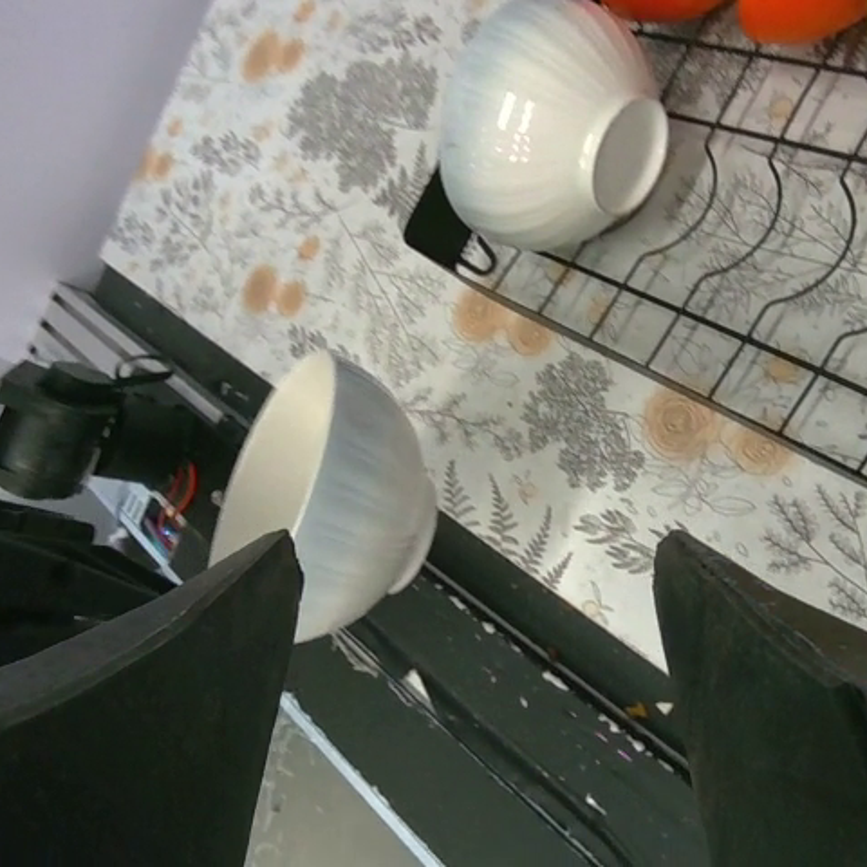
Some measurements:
**How far is the white bowl at <553, 130> laterally from where the fingertips are? (in centimeters) Roughly is fine.**
right by 3

**How much further along its pointing direction must the tool tip go to reach the level of the white bowl at <553, 130>? (in centimeters) Roughly is fine.**
23

